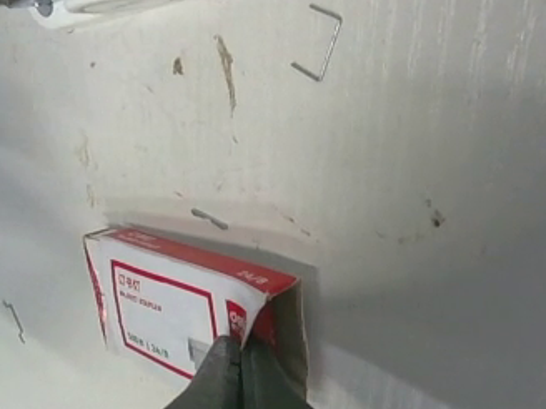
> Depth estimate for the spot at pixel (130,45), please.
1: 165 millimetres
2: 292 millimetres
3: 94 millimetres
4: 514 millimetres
1
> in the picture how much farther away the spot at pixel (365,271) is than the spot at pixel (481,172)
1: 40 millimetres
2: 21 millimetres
2
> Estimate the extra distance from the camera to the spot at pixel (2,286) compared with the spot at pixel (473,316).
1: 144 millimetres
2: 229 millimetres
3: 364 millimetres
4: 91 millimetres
1
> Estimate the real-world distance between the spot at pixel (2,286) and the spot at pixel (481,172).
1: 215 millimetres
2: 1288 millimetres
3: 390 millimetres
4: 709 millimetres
1
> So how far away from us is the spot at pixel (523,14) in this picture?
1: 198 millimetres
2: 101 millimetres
2
